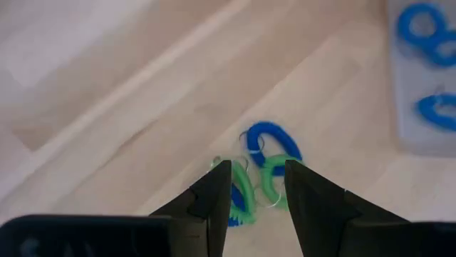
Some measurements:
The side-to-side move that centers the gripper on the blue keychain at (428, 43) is 209 millimeters right.
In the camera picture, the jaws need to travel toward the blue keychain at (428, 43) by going up.
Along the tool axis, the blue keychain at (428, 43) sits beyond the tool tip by 175 millimeters.
